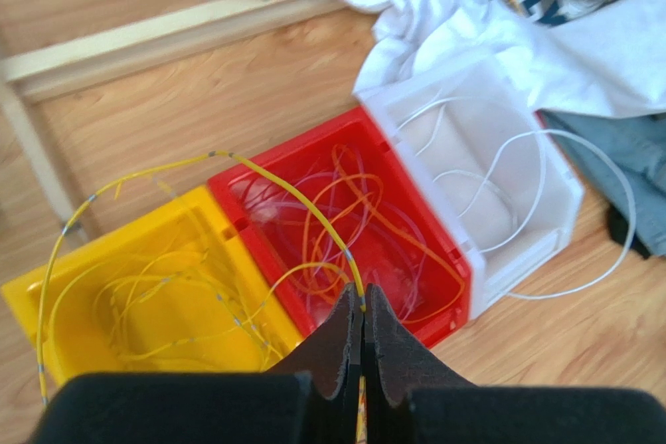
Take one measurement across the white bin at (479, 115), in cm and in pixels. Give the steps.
Real size ≈ 18.2 cm
Edges: (432, 69), (535, 269)
Size in pixels = √((535 − 432)² + (269 − 69)²) = 225 px
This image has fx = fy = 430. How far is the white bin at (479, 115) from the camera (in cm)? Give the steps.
Depth = focal length × real size / size in pixels = 430 × 18.2 / 225 = 34.8 cm
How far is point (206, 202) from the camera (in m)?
0.263
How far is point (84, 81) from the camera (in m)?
0.319
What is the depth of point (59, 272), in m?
0.234
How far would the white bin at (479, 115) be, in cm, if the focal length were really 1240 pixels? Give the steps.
Depth = focal length × real size / size in pixels = 1240 × 18.2 / 225 = 100.3 cm
